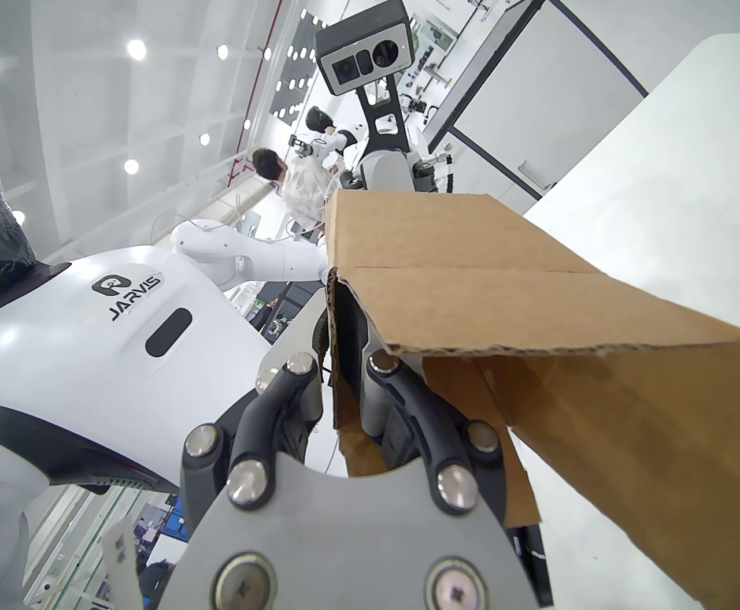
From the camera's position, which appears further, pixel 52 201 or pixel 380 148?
pixel 52 201

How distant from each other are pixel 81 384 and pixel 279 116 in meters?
7.028

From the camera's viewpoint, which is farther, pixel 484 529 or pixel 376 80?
pixel 376 80

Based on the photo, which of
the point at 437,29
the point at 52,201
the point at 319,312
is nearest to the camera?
the point at 319,312

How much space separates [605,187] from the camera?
1.475 feet

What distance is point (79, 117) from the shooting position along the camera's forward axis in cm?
277.0

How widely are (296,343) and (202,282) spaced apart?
0.349 metres

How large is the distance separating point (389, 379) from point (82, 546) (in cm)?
549.1

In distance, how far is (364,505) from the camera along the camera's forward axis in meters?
0.054

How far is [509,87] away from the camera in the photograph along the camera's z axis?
721 millimetres

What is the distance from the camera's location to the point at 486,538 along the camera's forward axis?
0.048m

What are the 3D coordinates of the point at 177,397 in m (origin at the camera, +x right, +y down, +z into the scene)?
(-0.198, 0.110, 0.302)

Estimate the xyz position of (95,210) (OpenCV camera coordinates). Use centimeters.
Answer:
(-336.1, -111.1, 342.4)

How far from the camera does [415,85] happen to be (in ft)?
16.984

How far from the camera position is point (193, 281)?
0.372m

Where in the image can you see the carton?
[461, 276]

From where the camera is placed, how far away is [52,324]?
26.2 cm

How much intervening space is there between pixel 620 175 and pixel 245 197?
6.325m
